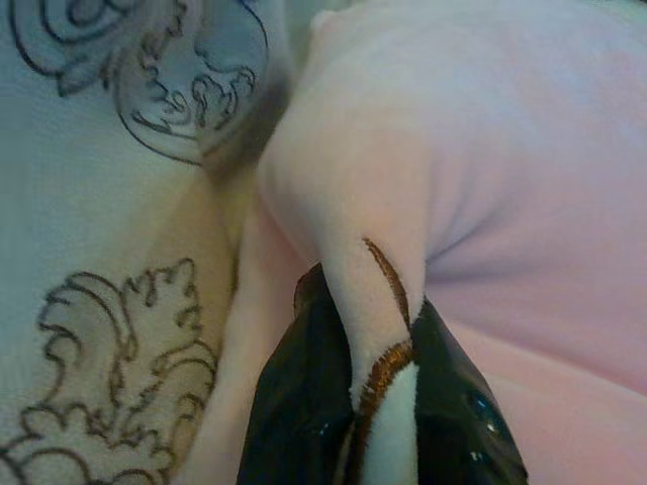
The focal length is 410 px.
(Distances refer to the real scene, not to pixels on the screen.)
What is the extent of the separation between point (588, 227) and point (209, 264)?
110mm

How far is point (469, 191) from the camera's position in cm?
10.2

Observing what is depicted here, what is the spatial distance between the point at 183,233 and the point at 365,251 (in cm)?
6.9

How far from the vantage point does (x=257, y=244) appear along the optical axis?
0.118 meters

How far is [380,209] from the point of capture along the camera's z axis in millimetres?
74

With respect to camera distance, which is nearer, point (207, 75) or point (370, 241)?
point (370, 241)

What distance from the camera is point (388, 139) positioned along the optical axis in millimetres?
92

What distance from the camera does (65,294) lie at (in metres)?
0.096

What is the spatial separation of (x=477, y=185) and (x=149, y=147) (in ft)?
0.295

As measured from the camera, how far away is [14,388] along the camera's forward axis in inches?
3.43

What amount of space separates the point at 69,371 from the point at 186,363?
0.088 ft

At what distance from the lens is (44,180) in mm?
94

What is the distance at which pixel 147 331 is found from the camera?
10.6cm

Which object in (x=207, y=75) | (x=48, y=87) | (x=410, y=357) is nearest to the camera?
(x=410, y=357)

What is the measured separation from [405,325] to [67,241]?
0.083 metres

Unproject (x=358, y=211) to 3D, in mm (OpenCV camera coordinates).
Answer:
(5, -6, 72)

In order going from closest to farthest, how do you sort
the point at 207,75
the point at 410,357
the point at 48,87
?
the point at 410,357 → the point at 48,87 → the point at 207,75

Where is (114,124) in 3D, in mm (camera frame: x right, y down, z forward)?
(-56, -31, 108)

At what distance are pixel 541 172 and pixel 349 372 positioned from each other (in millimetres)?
90

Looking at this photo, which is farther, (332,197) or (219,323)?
(219,323)

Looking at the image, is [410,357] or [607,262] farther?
[607,262]

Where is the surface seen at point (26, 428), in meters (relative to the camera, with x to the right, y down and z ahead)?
(-0.064, 0.039, 0.087)

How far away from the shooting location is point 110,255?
0.340 feet
